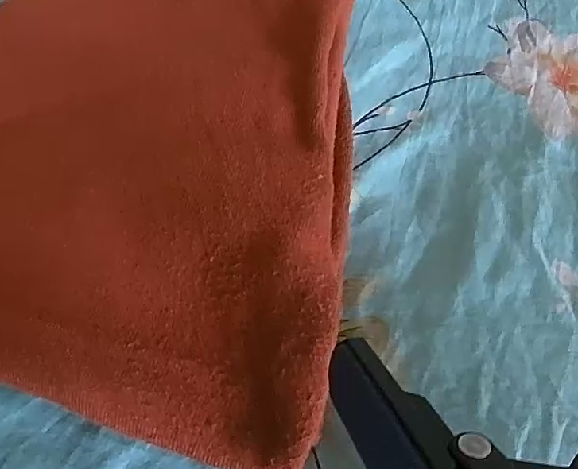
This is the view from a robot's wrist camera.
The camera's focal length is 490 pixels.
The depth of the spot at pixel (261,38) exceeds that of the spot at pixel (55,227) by 2.5 inches.
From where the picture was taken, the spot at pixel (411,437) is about 3.3 inches away.
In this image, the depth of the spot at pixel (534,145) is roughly 9.7 inches.
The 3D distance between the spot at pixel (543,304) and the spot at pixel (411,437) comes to 5.4 inches.
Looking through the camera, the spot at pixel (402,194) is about 9.3 inches away.
